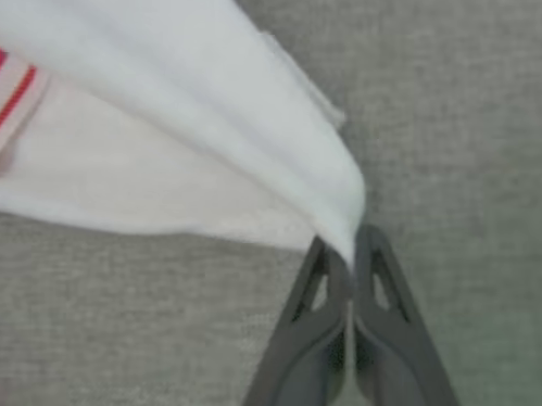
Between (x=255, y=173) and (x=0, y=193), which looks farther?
(x=0, y=193)

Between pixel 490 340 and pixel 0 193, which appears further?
pixel 0 193

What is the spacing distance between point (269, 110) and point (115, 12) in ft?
0.121

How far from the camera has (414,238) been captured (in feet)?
0.364

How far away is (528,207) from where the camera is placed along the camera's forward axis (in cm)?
10.6

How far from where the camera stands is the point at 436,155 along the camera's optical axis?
0.112 meters

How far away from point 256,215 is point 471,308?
5.0cm

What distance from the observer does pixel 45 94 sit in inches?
4.98

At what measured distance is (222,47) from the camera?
0.107m

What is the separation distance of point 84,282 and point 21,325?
1.9 cm

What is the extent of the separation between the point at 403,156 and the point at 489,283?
0.108 ft

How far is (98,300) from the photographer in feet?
0.417

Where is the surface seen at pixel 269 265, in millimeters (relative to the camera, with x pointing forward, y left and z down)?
(118, 0, 14)

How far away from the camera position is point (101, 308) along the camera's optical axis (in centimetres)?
12.7

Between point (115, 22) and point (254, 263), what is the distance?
5.7cm

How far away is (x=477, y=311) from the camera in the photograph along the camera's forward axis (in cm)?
10.7

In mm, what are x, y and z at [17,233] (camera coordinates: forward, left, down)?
(133, 59, 7)

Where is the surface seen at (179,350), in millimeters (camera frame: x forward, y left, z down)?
(122, 20, 33)

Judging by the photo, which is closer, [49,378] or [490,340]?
[490,340]

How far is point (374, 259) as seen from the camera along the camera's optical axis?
3.69 inches

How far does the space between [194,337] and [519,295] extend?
0.071m
